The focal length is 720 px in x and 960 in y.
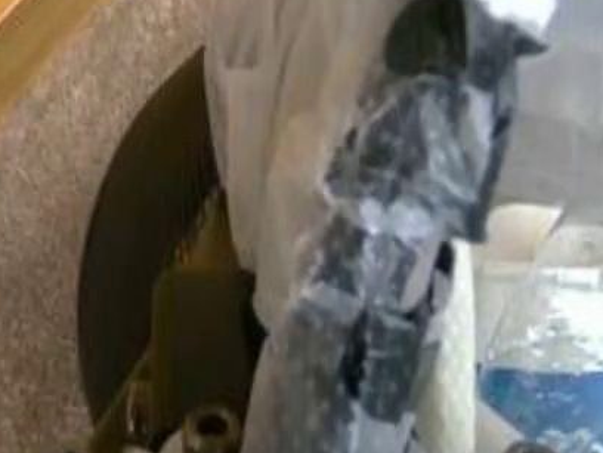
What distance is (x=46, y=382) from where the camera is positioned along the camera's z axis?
34.6 cm

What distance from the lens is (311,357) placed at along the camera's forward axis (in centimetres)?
7.2

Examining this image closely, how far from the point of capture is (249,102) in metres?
0.118

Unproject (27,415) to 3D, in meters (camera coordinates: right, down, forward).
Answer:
(-0.136, 0.070, 0.338)

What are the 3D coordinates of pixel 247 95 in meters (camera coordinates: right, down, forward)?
(-0.009, -0.016, 0.119)

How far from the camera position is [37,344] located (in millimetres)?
349

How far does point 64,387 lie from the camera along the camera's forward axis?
35.0 centimetres

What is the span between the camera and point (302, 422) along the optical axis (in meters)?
0.072

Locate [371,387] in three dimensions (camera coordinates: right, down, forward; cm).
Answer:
(0.6, 1.2, 7.3)

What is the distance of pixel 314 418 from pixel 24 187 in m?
0.329

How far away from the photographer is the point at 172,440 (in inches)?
3.64

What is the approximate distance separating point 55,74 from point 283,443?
1.154 ft

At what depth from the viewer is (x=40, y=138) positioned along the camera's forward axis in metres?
0.375

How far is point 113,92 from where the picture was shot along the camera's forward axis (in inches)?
15.77
